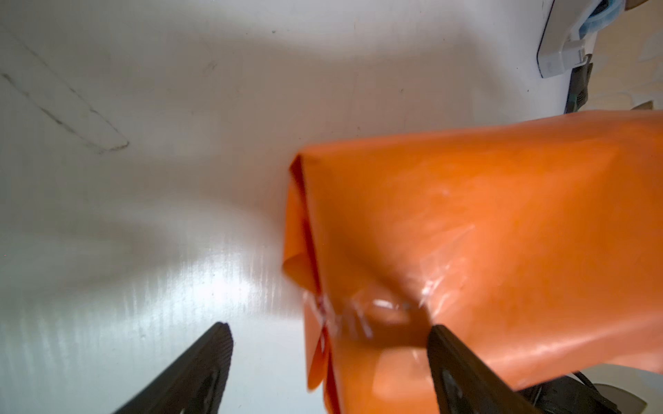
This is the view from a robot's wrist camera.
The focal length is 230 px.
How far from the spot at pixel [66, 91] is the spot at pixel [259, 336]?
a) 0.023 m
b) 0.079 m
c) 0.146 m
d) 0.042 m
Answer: c
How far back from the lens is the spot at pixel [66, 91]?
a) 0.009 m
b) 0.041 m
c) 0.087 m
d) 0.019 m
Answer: c
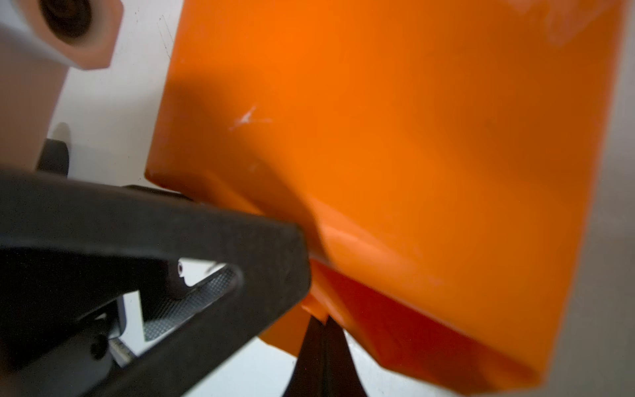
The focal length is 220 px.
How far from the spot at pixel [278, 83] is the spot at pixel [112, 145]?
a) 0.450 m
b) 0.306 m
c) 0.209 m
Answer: b
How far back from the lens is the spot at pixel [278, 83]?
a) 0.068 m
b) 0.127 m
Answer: a
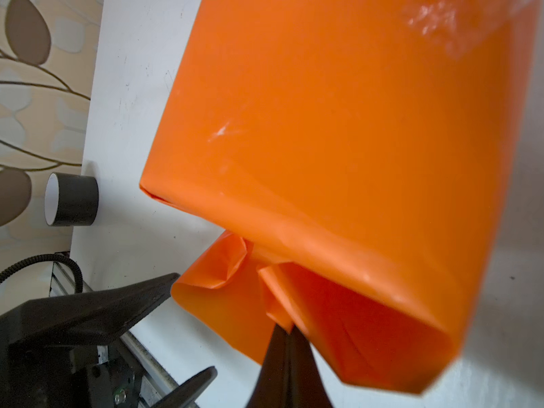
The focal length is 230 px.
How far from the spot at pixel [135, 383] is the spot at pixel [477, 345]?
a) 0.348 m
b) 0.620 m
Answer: a
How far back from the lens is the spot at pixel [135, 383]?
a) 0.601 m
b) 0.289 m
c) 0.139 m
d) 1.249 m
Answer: b
